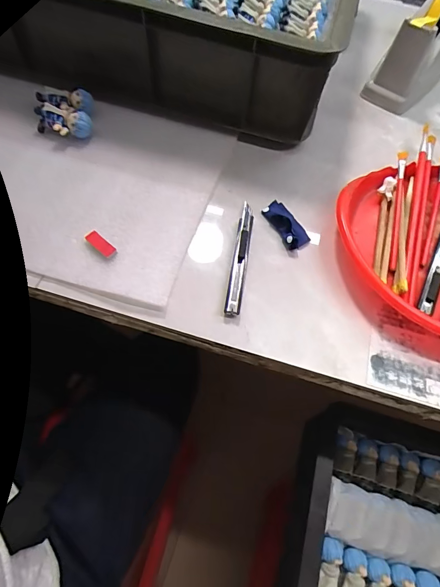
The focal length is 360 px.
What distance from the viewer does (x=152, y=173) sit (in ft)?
1.391

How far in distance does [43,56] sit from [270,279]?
39.7 centimetres

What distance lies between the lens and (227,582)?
2.737 ft

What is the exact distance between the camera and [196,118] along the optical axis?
448mm

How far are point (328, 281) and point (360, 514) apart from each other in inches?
11.29

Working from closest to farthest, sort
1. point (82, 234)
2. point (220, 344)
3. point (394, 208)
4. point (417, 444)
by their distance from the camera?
point (220, 344) < point (82, 234) < point (394, 208) < point (417, 444)

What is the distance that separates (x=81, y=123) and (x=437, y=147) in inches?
17.62

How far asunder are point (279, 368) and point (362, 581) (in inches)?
10.97

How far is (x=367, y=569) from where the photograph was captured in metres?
0.405

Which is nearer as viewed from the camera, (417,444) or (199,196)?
(199,196)

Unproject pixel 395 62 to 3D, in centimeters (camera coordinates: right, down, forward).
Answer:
(23.5, -31.0, 48.0)

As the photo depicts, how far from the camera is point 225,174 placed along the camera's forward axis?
437 millimetres

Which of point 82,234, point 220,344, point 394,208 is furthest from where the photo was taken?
point 394,208

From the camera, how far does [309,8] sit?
21.68 inches

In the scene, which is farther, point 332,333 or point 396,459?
point 396,459

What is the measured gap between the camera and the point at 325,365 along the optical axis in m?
0.327

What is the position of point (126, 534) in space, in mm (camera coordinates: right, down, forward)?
(-105, 270, 400)

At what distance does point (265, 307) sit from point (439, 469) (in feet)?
1.103

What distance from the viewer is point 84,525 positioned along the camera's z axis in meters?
0.378

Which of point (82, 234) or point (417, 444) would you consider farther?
point (417, 444)

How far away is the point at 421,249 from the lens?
388 millimetres

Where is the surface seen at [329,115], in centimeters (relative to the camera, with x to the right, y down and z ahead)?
(14.9, -24.2, 48.6)

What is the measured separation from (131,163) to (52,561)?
427mm
